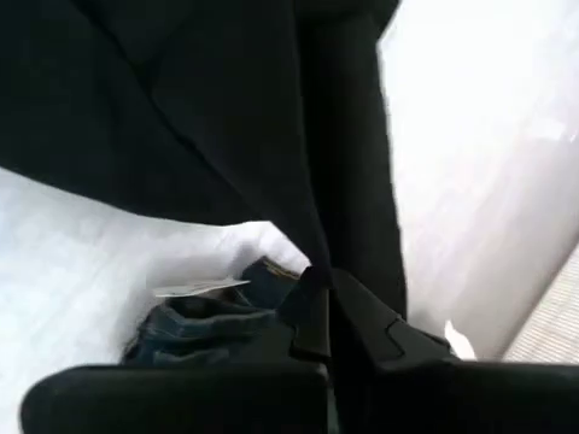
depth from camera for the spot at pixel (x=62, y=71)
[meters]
Somewhere near 0.19 meters.
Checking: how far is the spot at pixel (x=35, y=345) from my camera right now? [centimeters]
Depth: 21 centimeters.
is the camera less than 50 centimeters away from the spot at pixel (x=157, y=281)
Yes
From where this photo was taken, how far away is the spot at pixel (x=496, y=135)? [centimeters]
About 32 centimeters from the camera.
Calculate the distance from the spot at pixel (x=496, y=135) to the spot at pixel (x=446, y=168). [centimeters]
Straight line: 5 centimeters.
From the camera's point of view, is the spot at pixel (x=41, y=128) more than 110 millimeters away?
Yes
